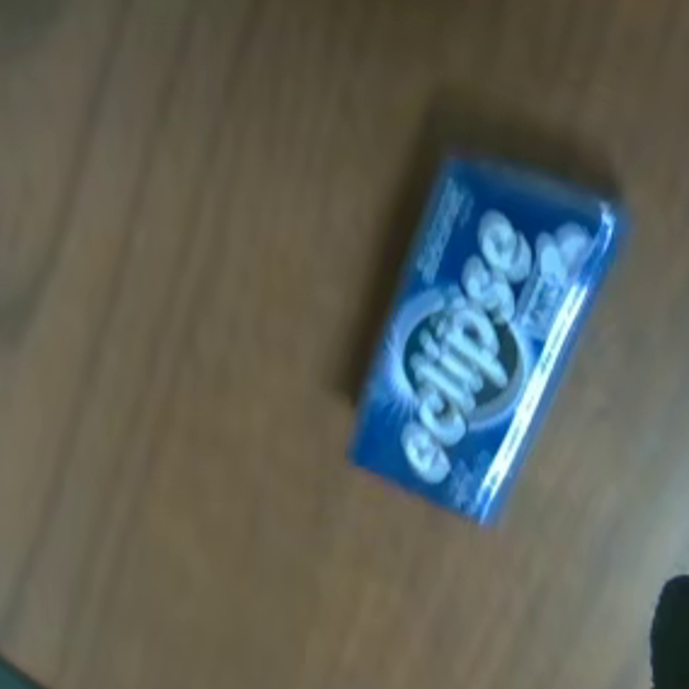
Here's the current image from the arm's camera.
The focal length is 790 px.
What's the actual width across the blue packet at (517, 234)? 1.5 in.
